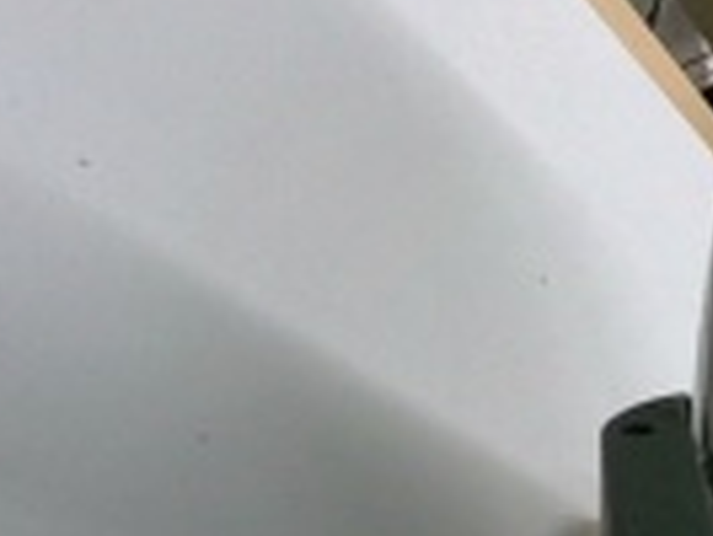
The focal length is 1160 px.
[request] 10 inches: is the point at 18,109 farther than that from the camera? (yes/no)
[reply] No.
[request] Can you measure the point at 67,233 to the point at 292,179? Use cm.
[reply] Estimated: 6.2 centimetres.
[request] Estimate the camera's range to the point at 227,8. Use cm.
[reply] Its depth is about 25.2 centimetres.
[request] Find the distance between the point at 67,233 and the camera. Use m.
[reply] 0.193 metres or so.
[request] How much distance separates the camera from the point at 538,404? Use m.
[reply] 0.290 metres.
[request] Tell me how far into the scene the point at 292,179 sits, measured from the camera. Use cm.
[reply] Approximately 24.5 centimetres.
